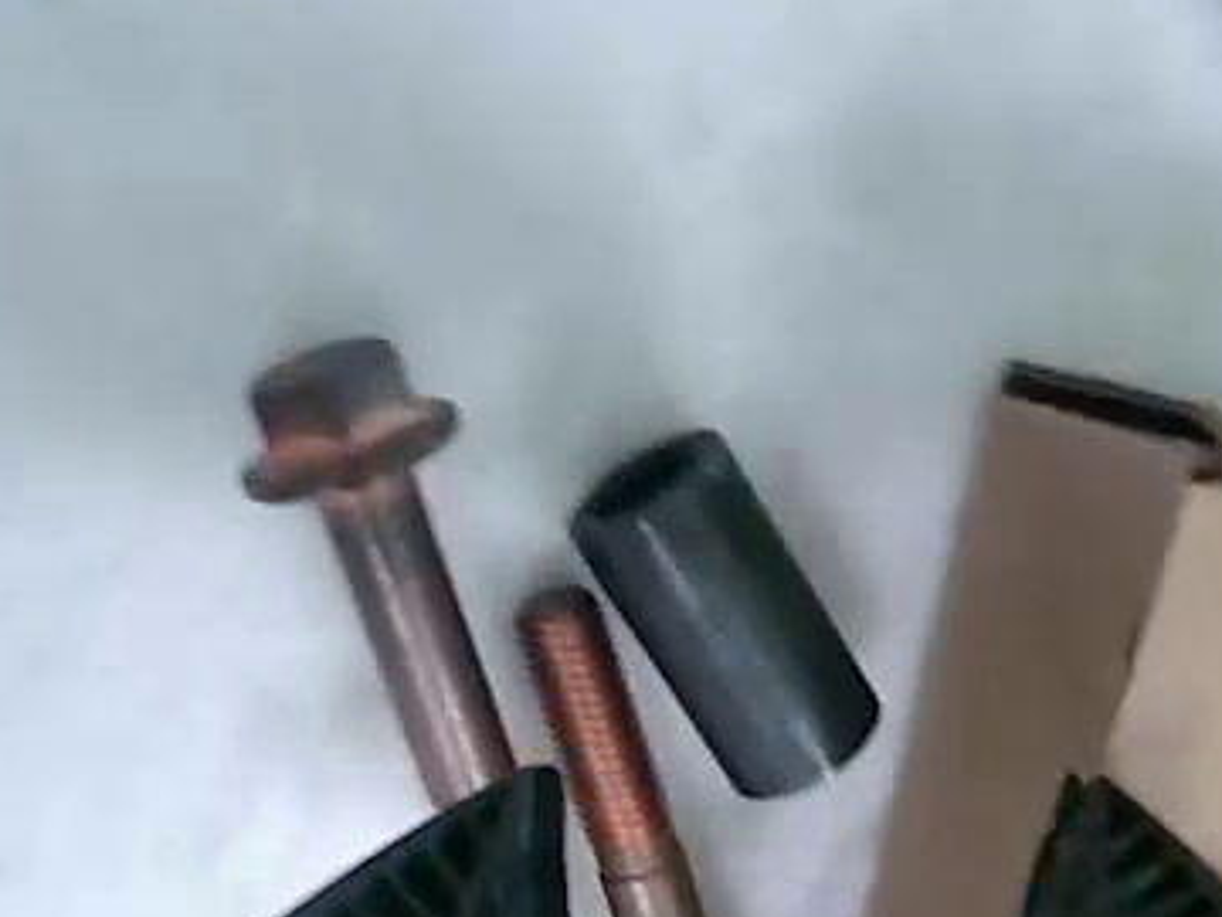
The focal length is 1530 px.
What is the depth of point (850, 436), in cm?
16.1
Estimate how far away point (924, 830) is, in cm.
16.8
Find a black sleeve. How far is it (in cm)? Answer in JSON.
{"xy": [724, 616], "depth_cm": 14.5}
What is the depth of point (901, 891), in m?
0.171
